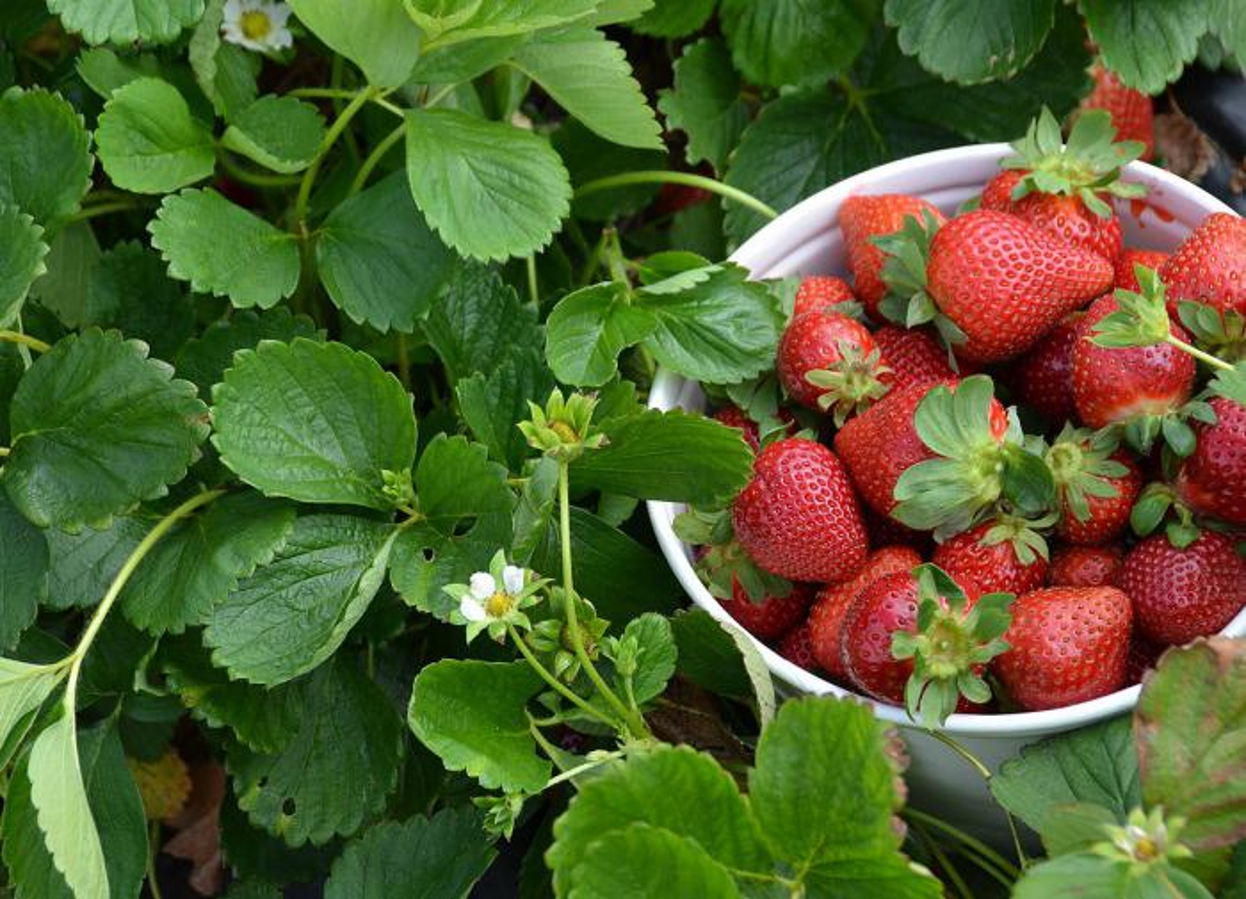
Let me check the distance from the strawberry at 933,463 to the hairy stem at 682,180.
5.3 inches
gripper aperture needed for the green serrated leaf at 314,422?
1.4 inches
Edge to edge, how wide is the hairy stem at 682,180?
0.1 inches
